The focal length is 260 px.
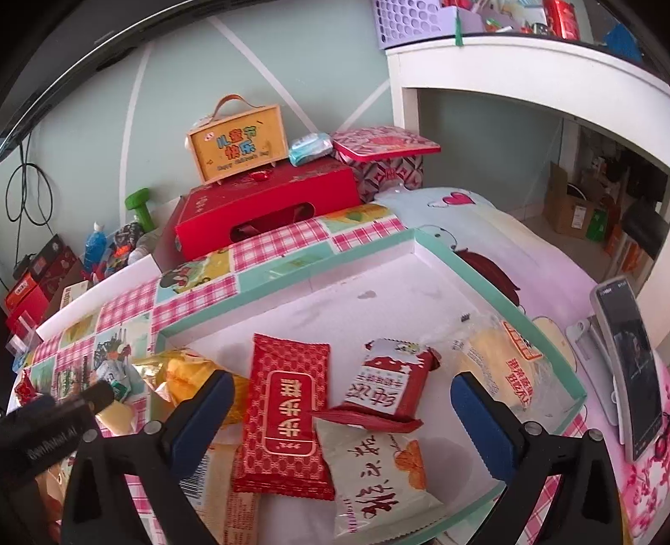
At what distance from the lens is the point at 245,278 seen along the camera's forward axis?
0.291m

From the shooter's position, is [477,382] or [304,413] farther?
[304,413]

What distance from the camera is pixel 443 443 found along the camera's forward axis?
5.07 inches

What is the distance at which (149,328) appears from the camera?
25.5 cm

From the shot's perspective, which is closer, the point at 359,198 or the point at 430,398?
the point at 430,398

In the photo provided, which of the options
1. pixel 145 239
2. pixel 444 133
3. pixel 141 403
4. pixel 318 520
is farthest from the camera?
pixel 444 133

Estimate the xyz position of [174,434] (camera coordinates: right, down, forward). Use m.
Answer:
(-0.048, 0.047, 0.055)

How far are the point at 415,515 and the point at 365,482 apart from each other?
3.6cm

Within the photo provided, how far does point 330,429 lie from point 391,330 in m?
0.097

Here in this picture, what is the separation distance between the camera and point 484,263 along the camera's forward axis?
247mm

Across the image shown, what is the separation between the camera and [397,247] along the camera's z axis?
0.271 meters

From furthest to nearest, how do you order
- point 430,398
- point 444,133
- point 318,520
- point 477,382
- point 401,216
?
point 444,133, point 401,216, point 430,398, point 318,520, point 477,382

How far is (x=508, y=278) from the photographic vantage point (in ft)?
0.742

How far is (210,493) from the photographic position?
3.86 inches

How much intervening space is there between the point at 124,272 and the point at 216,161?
0.978 ft

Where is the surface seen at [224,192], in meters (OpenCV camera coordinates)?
(-0.215, -0.161, 0.464)

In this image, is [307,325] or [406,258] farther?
[406,258]

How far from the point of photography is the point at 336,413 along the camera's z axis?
12.1 centimetres

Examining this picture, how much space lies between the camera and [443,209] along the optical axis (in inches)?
13.65

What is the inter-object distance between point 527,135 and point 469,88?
843 mm

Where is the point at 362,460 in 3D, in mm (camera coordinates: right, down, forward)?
(15, 105, 118)

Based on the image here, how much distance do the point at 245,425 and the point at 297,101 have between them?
0.673 meters

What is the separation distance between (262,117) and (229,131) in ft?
0.242
